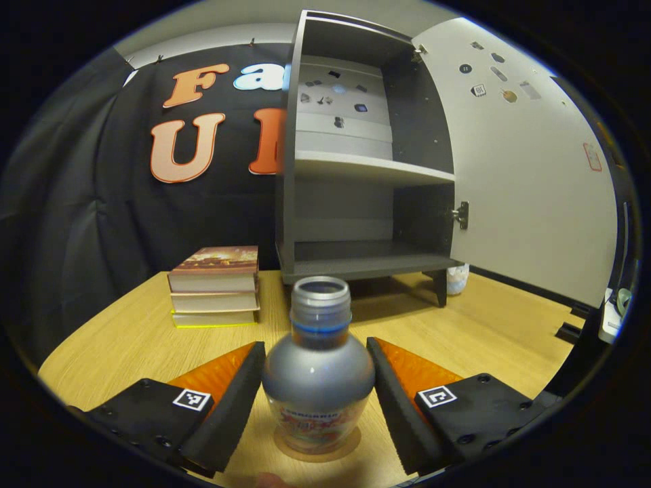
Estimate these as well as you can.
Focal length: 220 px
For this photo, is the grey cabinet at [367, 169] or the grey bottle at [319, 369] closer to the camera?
grey bottle

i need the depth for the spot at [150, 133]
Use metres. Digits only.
0.546

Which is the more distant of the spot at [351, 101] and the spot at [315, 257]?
spot at [351, 101]

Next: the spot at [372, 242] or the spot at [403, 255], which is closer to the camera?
spot at [403, 255]

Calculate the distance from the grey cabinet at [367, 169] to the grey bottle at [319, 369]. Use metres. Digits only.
0.367

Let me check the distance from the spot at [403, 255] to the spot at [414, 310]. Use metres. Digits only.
0.143

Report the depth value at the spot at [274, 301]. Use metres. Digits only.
0.497

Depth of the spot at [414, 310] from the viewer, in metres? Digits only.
0.443

